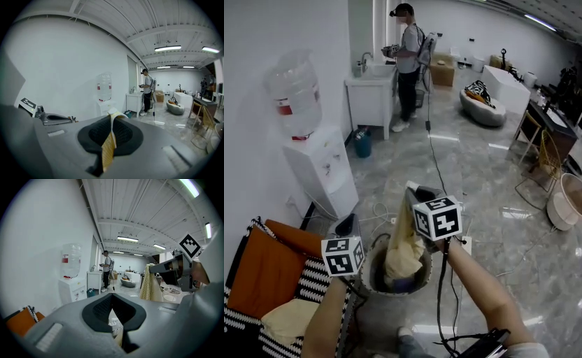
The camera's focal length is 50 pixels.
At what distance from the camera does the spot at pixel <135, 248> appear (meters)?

Around 4.4 m.

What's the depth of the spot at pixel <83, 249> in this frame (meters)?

Maybe 1.4 m.

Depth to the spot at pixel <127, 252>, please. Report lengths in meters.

It's about 4.7 m away.

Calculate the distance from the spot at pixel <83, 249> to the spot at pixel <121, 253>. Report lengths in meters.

Estimated: 4.0 m.

